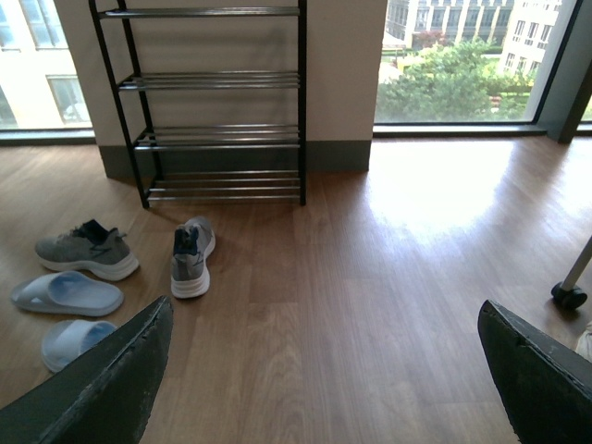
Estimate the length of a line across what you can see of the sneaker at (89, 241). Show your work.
Physical size ≈ 12.6 cm
Edge pixels: (84, 269), (93, 219)
Size in the image = √((93 - 84)² + (269 - 219)²) = 51 px
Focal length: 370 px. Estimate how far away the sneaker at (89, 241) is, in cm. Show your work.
Depth = focal length · physical size / size in the image = 370 · 12.6 / 51 = 91.4 cm
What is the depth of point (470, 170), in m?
1.406
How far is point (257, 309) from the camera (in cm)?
79.2
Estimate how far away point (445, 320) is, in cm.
76.9
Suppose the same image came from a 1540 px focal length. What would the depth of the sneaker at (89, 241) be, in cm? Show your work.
Depth = focal length · physical size / size in the image = 1540 · 12.6 / 51 = 380.5 cm
